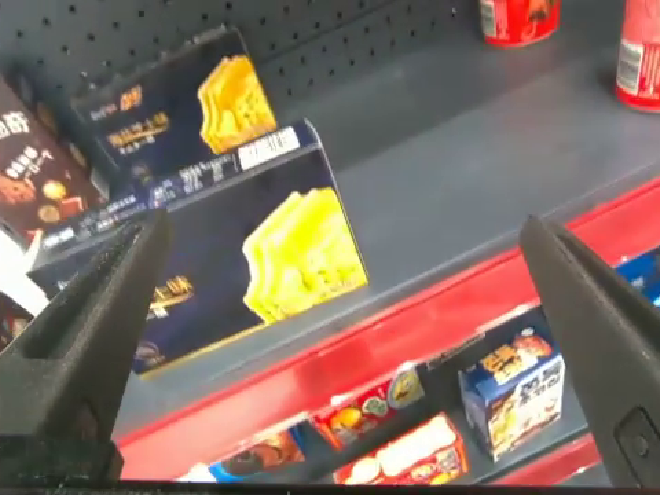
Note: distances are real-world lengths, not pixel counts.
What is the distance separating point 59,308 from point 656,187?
328 mm

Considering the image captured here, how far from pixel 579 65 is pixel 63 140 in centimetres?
44.8

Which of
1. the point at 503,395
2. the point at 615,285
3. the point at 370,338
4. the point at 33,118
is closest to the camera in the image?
the point at 615,285

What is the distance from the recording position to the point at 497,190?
310mm

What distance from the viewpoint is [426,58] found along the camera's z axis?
1.544 ft

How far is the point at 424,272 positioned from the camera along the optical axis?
278 millimetres

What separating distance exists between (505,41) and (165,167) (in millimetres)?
348

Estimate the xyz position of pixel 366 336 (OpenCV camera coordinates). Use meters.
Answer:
(0.022, 0.054, 0.274)

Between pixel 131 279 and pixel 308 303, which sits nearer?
pixel 131 279

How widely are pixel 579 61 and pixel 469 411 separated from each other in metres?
0.384

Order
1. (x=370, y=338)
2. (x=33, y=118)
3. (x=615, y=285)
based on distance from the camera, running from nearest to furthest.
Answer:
1. (x=615, y=285)
2. (x=370, y=338)
3. (x=33, y=118)

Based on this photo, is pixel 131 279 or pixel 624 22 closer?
pixel 131 279

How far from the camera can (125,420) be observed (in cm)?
26.8

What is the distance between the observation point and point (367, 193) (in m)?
0.345

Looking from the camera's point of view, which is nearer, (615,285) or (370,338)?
(615,285)

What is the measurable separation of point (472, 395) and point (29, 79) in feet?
1.735

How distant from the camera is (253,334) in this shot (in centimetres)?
28.1

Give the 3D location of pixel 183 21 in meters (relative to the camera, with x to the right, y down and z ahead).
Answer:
(-0.133, -0.205, 0.400)

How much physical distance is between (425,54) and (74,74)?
343 millimetres

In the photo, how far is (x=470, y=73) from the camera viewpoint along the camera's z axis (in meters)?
0.426

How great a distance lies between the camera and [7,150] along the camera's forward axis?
36.1 centimetres

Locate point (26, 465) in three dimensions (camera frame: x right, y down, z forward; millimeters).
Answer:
(-41, 29, 58)

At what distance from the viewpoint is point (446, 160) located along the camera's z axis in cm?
34.7
